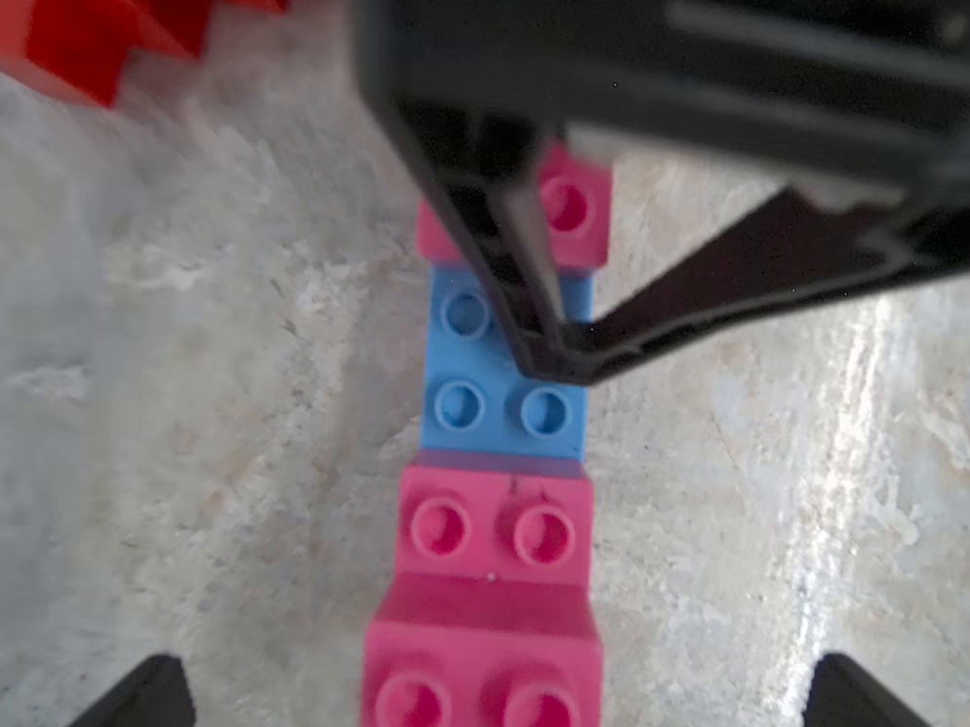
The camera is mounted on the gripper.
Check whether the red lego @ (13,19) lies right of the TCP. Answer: no
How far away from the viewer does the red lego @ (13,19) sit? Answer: ~138 millimetres
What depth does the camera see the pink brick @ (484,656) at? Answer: ~86 millimetres
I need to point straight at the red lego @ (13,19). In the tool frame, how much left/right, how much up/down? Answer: left by 103 millimetres, then up by 77 millimetres
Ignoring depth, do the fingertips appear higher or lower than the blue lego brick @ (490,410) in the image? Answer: lower
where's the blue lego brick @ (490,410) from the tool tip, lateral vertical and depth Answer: left by 2 millimetres, then up by 17 millimetres, then forward by 39 millimetres
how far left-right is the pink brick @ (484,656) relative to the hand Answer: left by 2 millimetres
